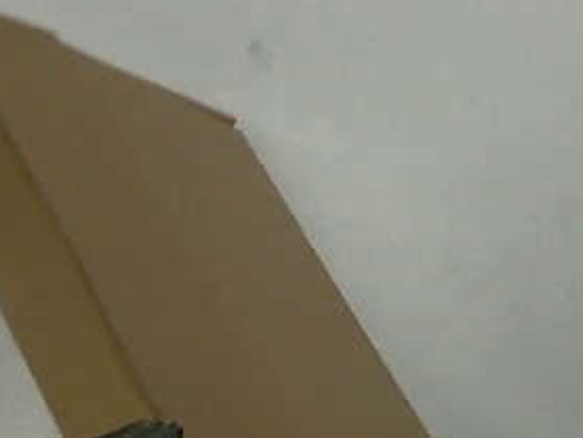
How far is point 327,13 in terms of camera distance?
20.52 inches

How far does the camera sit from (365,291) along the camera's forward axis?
0.475 m

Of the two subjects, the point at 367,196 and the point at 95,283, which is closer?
the point at 95,283

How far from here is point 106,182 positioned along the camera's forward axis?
33.3cm

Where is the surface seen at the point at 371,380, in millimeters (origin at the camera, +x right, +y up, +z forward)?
(42, -81, 432)

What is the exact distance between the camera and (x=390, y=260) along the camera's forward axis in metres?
0.479

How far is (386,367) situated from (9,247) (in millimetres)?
223

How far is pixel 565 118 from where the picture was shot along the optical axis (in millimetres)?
495

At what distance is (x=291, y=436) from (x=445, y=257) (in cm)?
18.0

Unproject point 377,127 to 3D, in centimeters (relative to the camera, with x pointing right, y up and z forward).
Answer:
(5.3, 5.6, 50.0)

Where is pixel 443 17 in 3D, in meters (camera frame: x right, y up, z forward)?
(0.097, 0.129, 0.517)

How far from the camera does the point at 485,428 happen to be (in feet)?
1.482

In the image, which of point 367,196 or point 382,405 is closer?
point 382,405

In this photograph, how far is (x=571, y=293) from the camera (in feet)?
1.534

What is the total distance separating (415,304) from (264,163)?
0.121m

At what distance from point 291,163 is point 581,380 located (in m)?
0.206

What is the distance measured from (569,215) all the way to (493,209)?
4.6 cm

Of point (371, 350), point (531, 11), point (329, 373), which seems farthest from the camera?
point (531, 11)

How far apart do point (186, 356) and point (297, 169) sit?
0.682 feet

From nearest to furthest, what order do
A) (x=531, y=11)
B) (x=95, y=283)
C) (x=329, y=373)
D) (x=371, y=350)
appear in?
1. (x=95, y=283)
2. (x=329, y=373)
3. (x=371, y=350)
4. (x=531, y=11)

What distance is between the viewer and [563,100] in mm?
498

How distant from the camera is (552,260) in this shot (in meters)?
0.473

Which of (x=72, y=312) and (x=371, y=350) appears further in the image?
(x=371, y=350)
